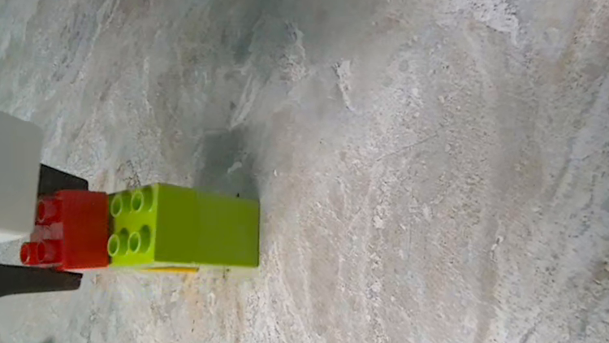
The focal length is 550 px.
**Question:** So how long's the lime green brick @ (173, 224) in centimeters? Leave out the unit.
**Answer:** 6.4

